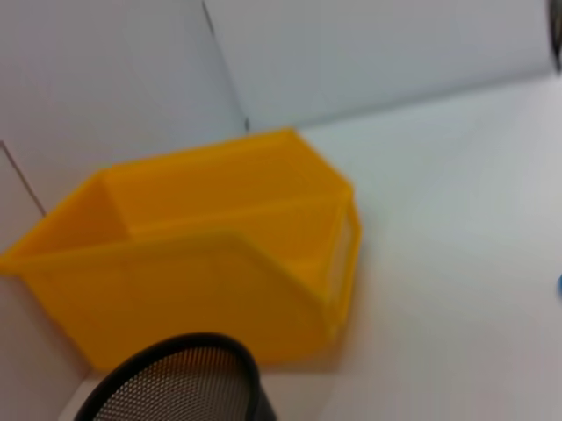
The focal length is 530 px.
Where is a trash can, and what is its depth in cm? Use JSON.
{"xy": [203, 264], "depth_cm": 31.9}
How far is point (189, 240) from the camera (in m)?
0.311
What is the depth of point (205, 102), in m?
0.692
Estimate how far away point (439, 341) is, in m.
0.351
